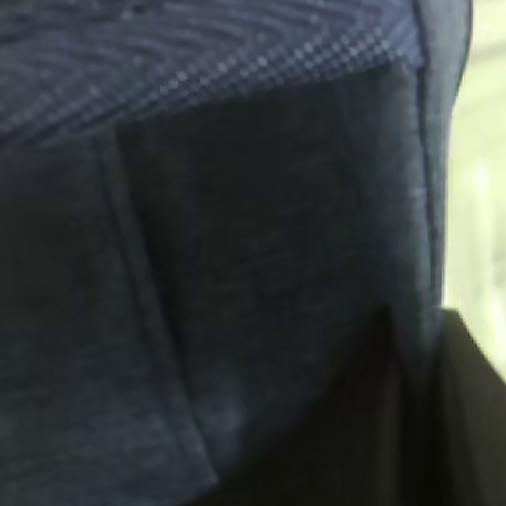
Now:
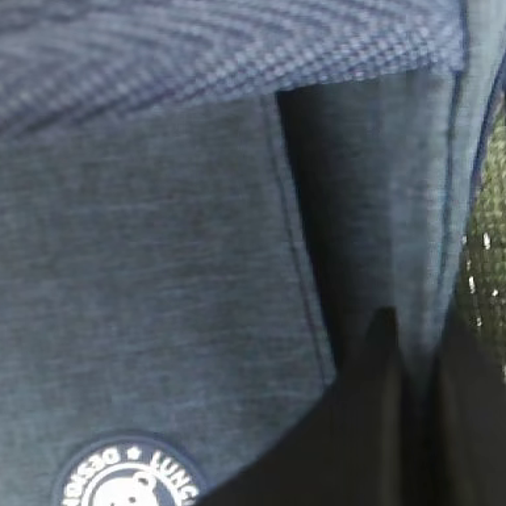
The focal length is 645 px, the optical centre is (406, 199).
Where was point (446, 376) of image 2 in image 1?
on the gripper
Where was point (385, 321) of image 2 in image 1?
on the gripper
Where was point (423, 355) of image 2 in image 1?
on the gripper
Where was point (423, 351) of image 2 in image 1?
on the gripper
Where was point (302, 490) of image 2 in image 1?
on the gripper
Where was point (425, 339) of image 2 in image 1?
on the gripper
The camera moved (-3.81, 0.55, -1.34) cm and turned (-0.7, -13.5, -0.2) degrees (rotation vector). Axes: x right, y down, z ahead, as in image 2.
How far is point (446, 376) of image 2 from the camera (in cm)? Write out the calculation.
Match in image 1: it moves with the camera, so can't triangulate
Estimated depth ≈ 9.2 cm
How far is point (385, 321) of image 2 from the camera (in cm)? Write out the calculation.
Match in image 1: it moves with the camera, so can't triangulate
Estimated depth ≈ 11.0 cm
